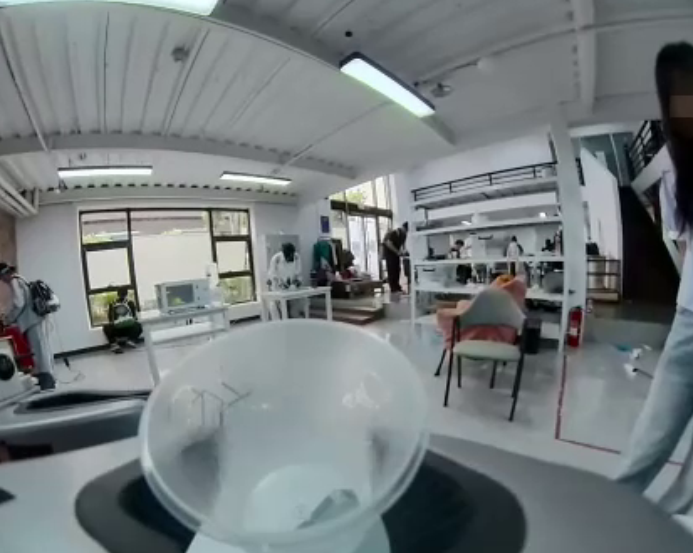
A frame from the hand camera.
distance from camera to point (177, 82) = 1.751 meters
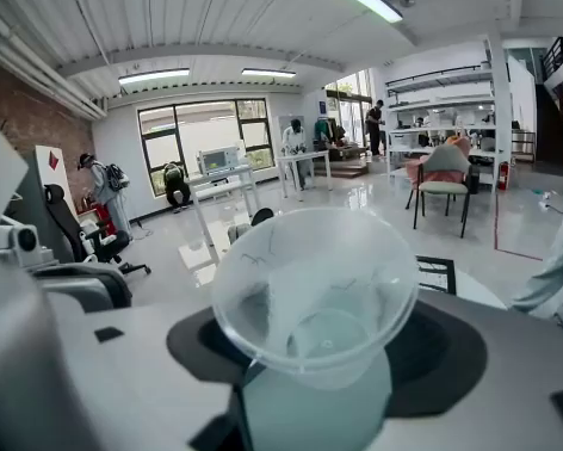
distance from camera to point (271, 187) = 4.706 meters
